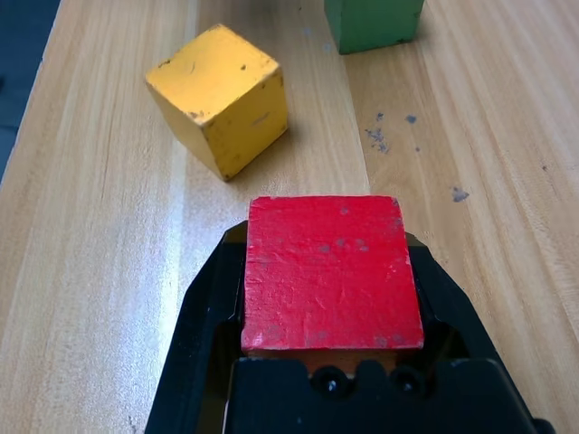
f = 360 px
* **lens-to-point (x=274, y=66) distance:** 138 millimeters.
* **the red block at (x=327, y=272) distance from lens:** 87 millimeters.
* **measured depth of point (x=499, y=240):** 135 millimeters.
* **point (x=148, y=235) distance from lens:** 152 millimeters.
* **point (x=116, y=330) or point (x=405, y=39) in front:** Point (x=116, y=330).
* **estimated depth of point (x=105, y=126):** 184 millimeters.
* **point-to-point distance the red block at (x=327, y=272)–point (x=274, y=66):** 90 millimeters.
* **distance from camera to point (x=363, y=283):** 86 millimeters.
